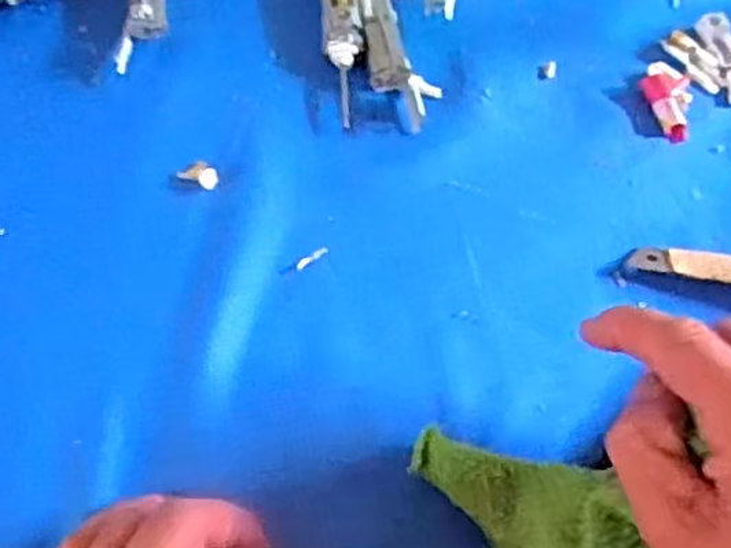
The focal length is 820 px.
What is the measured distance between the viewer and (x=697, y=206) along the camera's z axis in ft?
1.404

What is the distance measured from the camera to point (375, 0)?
0.440 metres

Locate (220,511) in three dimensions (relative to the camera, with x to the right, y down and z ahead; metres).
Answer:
(-0.053, 0.087, 0.295)

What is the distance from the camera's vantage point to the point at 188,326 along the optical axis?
1.147ft

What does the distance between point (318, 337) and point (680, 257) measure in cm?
17.0

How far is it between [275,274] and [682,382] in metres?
0.166

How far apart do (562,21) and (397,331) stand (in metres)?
0.215

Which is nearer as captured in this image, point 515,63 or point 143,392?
point 143,392

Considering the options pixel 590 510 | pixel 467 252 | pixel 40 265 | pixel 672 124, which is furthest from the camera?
pixel 672 124

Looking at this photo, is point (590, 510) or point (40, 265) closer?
point (590, 510)

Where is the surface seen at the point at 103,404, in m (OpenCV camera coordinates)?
(-0.109, 0.055, 0.330)

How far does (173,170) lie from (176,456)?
0.139m

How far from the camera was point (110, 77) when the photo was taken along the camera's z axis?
1.336 ft

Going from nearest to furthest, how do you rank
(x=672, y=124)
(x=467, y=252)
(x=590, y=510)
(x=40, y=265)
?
(x=590, y=510) → (x=40, y=265) → (x=467, y=252) → (x=672, y=124)

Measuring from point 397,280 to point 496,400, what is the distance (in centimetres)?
6.7

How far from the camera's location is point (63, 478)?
12.34 inches

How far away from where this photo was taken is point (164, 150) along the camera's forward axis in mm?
390

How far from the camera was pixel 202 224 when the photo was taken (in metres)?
0.374

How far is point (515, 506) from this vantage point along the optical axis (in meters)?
0.322

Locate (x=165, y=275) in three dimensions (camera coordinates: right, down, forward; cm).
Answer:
(-9.0, 0.1, 35.9)

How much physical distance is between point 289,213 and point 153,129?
0.082 m

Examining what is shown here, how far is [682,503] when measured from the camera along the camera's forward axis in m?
0.284
